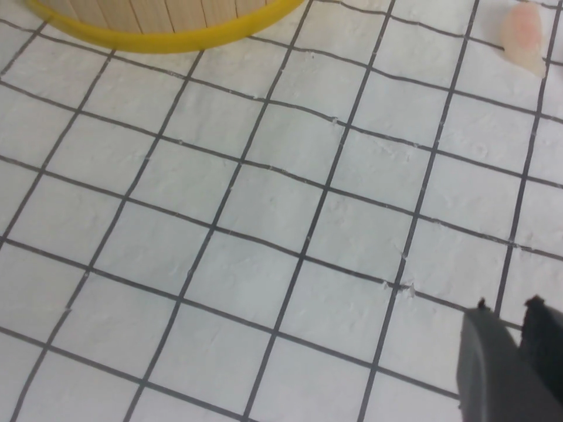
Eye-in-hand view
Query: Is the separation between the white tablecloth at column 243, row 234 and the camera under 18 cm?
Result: No.
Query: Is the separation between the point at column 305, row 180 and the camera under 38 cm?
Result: Yes.
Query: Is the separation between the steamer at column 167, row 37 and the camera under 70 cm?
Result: Yes.
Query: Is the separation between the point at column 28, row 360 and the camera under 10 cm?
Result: No.
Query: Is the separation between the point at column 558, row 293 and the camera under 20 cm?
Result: No.
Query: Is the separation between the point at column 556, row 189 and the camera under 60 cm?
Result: Yes.
